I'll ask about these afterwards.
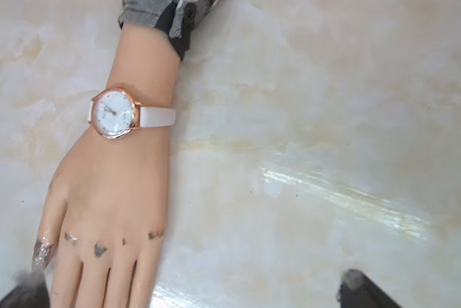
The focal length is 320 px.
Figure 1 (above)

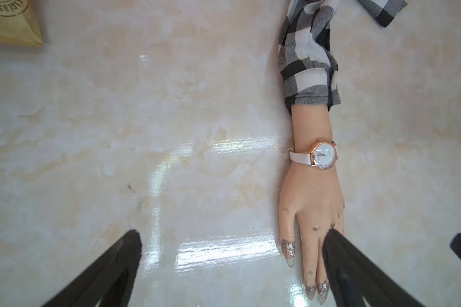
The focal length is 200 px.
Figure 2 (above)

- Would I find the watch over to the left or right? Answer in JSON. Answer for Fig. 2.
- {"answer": "right"}
